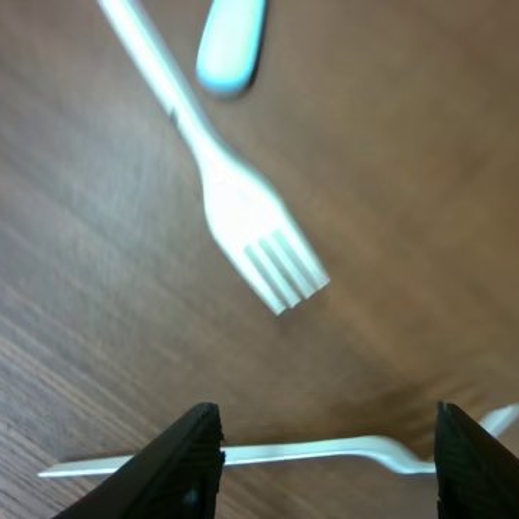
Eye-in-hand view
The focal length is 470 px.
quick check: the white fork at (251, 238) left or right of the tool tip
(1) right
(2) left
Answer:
(2)
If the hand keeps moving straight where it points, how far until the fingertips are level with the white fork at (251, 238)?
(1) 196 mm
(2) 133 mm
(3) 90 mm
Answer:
(3)
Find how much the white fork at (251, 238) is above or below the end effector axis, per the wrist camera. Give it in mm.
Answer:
up: 3 mm
